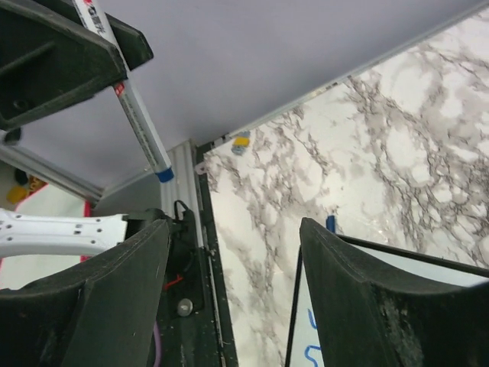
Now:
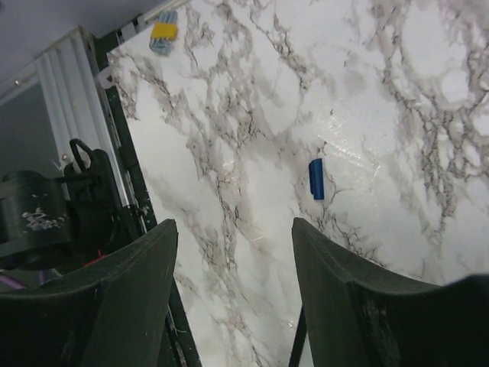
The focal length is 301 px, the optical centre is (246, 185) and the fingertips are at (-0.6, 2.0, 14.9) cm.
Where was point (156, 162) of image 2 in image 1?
[225, 218]
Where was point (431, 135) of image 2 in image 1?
[407, 202]
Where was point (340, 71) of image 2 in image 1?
[348, 164]
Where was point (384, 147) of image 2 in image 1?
[376, 210]
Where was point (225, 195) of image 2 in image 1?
[269, 240]
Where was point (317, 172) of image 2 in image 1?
[330, 224]
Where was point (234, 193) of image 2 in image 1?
[275, 238]
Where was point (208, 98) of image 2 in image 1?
[264, 180]
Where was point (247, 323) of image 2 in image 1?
[276, 332]
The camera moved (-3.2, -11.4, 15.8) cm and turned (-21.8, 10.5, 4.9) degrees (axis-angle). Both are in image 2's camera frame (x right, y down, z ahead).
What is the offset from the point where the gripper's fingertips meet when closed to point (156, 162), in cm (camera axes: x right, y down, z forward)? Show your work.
Match in image 1: (225, 218)
Lens distortion: small
Without the rotation = (225, 218) rotated by (21.8, -10.5, -4.9) degrees = (164, 105)
Parallax in y = 105 - 162 = -57 px
Pixels from centre = 105 - 185 = -80 px
Depth = (focal length × move down - pixels from centre × move ahead) / parallax = (301 × (-11.4) - (-80) × 15.8) / (-57) = (-3431.4 - (-1264)) / (-57) = -2167.4 / (-57) = 38.0 cm
Right of the camera = (x - centre x) × depth / focal length = (156 - 246) × 38.0 / 301 = -11.4 cm
Down from the camera = (y - centre y) × depth / focal length = (162 - 185) × 38.0 / 301 = -2.9 cm
From the fingertips = (right, down, depth) - fingertips = (-11.4, -2.9, 38.0) - (-0.6, 2.0, 14.9) = (-10.8, -4.9, 23.1) cm
Would closing now pinch that exact spot? no
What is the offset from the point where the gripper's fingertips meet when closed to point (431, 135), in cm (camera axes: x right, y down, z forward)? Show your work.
Match in image 1: (407, 202)
Lens distortion: small
Without the rotation = (407, 202) rotated by (21.8, -10.5, -4.9) degrees = (344, 75)
Parallax in x = 344 - 431 = -87 px
Pixels from centre = 344 - 246 = 98 px
Depth = (focal length × move right - pixels from centre × move ahead) / parallax = (301 × (-3.2) - 98 × 15.8) / (-87) = (-963.2 - 1548.4) / (-87) = -2511.6 / (-87) = 28.9 cm
Right of the camera ≈ 18.0 cm
Down from the camera ≈ -4.8 cm
From the fingertips = (right, down, depth) - fingertips = (18.0, -4.8, 28.9) - (-0.6, 2.0, 14.9) = (18.6, -6.8, 14.0) cm
Would closing now pinch that exact spot? no
